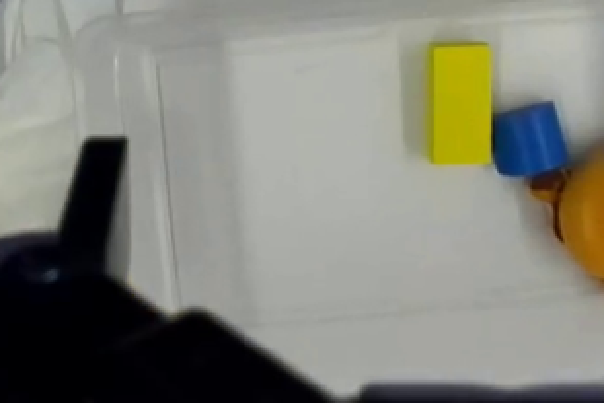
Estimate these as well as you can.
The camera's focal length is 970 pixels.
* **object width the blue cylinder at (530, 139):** 3cm.
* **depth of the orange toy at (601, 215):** 47cm.
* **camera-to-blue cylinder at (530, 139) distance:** 47cm.
